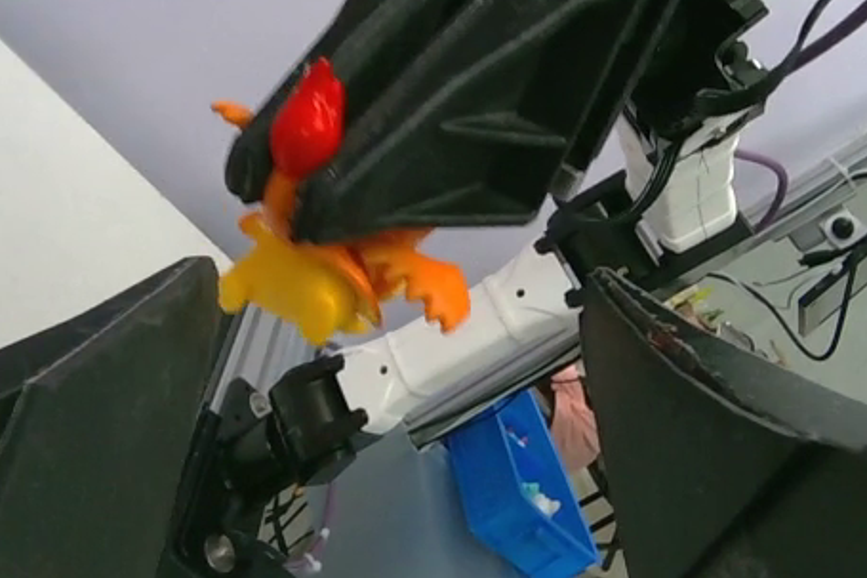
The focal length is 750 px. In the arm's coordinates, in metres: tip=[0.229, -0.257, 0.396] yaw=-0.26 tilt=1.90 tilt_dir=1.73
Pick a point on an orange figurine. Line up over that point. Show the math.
Orange figurine: pixel (324, 289)
Where the gripper would land: below the picture
Error right in the picture ≈ -0.004 m
Error up in the picture ≈ 0.014 m
Picture right, in the arm's axes = (cos(yaw), sin(yaw)) = (cos(-0.26), sin(-0.26)) = (0.966, -0.257)
Picture up, in the arm's axes = (-sin(yaw), cos(yaw)) = (0.257, 0.966)
Move = error right · picture right + error up · picture up = -0.004 · (0.966, -0.257) + 0.014 · (0.257, 0.966) = (0.000, 0.015) m
Goal = tip + move = (0.229, -0.257) + (0.000, 0.015) = (0.229, -0.242) m
Distance to move = √(0.000² + 0.015²) = 0.015 m
Lined up already (within 0.02 m)? 0.015 < 0.02, so yes
